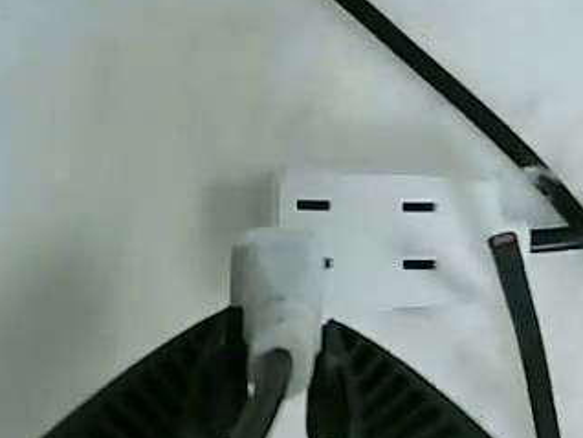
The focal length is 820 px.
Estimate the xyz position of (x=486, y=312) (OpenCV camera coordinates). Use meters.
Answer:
(0.047, 0.023, 0.197)

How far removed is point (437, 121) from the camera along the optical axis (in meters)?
0.201

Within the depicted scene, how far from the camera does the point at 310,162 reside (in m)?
0.203

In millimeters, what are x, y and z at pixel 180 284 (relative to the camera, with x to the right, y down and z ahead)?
(-27, 16, 202)

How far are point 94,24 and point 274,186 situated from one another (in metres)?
0.062

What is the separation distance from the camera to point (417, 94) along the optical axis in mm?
202

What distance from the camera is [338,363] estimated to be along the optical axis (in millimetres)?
124

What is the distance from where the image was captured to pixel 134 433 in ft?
0.343

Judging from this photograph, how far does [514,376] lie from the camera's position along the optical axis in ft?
0.638

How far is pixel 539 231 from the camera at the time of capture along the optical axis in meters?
0.195

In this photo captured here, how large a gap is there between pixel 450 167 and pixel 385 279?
34mm

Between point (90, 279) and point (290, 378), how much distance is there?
93 mm

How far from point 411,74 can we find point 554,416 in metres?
0.088

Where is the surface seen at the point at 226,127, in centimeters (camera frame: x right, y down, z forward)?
(-1.6, -2.3, 20.5)

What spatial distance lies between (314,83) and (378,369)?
0.326ft

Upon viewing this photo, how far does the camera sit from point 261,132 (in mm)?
204

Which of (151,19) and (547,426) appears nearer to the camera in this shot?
(547,426)

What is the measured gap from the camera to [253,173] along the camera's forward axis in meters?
0.203

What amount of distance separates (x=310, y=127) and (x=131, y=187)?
47mm
